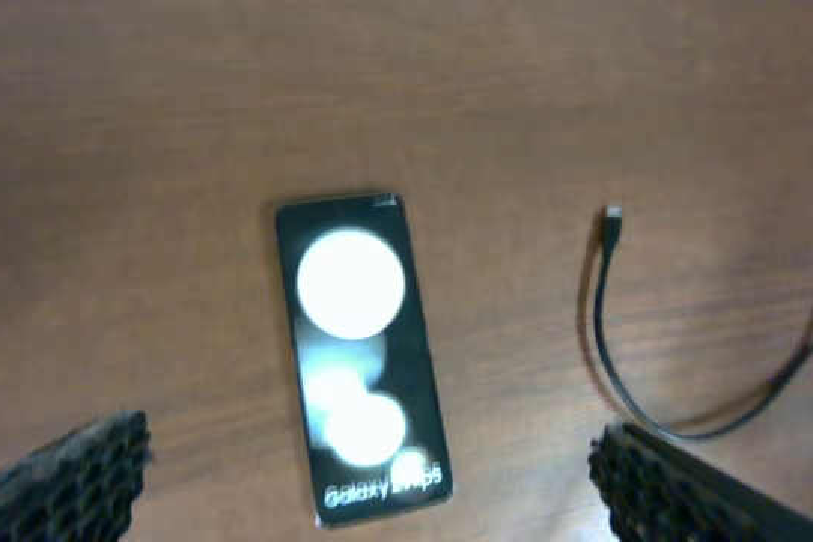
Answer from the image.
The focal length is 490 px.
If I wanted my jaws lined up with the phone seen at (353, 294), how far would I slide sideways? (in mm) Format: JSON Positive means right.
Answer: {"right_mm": -15}
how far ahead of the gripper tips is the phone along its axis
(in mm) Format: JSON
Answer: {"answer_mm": 158}
